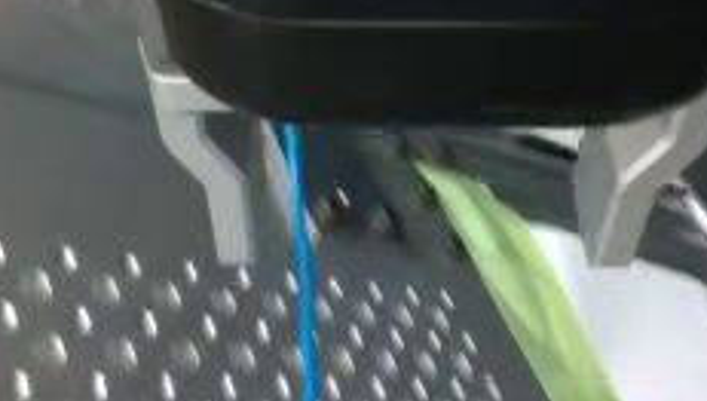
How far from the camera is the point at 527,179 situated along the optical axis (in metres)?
0.512

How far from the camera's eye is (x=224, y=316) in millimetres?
282

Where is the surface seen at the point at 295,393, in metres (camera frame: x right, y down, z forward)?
(-0.017, 0.058, 0.279)

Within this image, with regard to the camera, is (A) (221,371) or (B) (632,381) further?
(B) (632,381)

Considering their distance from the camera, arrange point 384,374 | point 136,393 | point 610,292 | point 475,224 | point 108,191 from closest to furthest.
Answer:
point 136,393 → point 108,191 → point 384,374 → point 475,224 → point 610,292

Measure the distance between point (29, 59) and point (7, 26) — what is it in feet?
0.050

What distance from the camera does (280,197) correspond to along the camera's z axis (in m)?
0.341

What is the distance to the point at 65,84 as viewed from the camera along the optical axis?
31.0 centimetres

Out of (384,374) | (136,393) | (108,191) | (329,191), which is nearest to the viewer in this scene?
(136,393)

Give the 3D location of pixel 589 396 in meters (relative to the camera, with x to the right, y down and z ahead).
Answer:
(0.096, 0.080, 0.382)

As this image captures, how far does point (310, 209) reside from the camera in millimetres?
343

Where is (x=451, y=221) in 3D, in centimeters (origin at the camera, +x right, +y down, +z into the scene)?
(4.3, 0.9, 40.9)

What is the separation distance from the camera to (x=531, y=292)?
0.406 m

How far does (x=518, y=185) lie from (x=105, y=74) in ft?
0.816

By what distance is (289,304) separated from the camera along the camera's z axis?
0.305 meters

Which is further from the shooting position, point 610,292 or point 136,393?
point 610,292

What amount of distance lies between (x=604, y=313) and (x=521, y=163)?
11.3 cm

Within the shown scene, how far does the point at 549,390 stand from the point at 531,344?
22mm

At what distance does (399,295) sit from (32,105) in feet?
0.476

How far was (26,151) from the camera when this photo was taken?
277mm

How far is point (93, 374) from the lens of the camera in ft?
0.785

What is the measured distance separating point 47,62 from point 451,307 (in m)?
0.174
